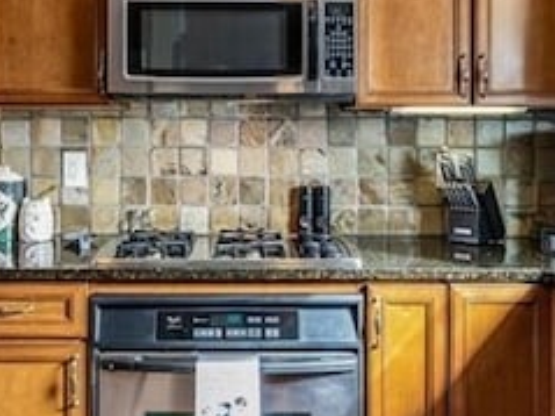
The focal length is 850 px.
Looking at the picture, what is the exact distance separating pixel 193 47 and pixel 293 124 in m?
0.56

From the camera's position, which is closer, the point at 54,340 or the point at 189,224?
the point at 54,340

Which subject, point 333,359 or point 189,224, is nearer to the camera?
point 333,359

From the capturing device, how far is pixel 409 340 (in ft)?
7.78

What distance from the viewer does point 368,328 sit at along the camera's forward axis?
235 centimetres

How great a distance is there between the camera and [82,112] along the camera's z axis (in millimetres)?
2886

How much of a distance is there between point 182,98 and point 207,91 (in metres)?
0.25

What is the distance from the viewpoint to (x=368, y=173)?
2964mm

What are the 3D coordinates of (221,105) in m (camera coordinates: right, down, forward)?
(-0.19, -0.36, 2.92)

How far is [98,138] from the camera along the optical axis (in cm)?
289

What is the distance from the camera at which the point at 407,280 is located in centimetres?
234

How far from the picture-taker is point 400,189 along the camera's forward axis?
2975mm

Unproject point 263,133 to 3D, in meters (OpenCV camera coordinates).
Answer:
(-0.05, -0.26, 2.93)

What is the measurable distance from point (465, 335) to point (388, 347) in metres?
0.21

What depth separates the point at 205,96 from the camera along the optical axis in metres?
2.56

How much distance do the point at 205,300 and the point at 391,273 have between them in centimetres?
51

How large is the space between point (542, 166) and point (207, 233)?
118cm

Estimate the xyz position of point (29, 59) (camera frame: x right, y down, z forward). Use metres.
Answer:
(-0.77, -0.46, 2.59)

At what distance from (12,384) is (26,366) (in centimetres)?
6

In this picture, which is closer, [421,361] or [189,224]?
[421,361]

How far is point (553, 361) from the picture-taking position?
2.34 metres
